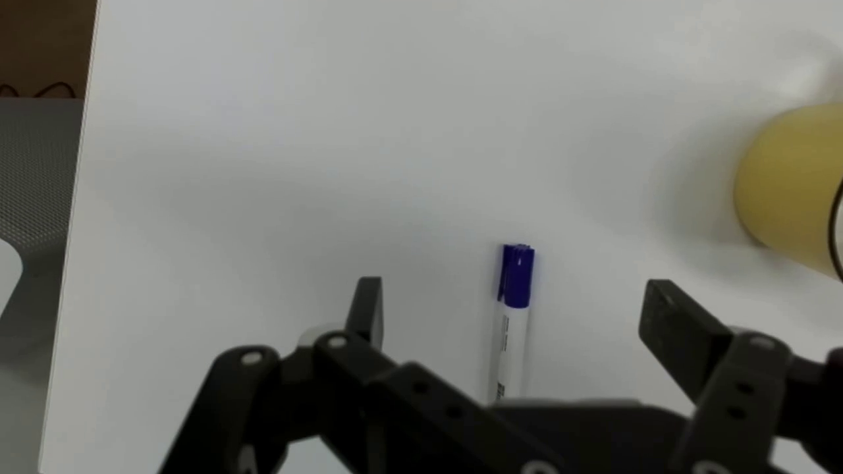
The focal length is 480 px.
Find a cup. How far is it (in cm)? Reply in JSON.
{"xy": [788, 187], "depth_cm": 23.0}
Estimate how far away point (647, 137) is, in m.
0.28
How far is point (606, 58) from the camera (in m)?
0.27
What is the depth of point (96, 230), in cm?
31.6
